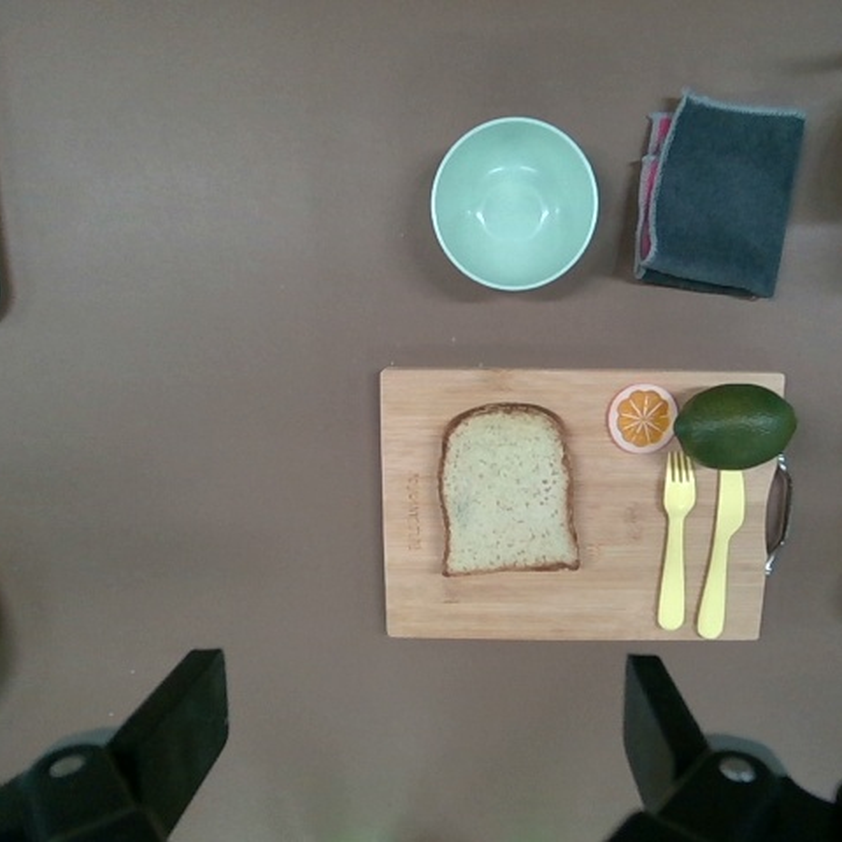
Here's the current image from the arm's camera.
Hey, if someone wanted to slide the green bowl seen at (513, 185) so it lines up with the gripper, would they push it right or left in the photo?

left

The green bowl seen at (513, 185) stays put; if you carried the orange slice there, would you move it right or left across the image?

left

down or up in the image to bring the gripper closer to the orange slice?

up

